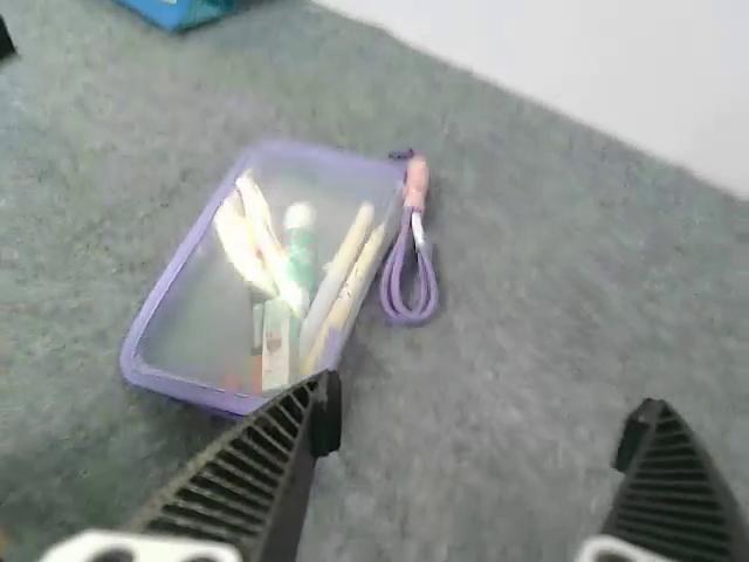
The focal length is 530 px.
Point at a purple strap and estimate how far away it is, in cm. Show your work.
Location: (404, 315)
Endpoints: (384, 266), (432, 266)
Span in pixels = 432 - 384 = 48 px
Physical span ≈ 3.3 cm
Distance from the camera = focal length × physical span / span in pixels = 530 × 3.3 / 48 = 36.4 cm
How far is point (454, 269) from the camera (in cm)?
36.6
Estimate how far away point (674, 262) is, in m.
0.391
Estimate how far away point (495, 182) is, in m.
0.422
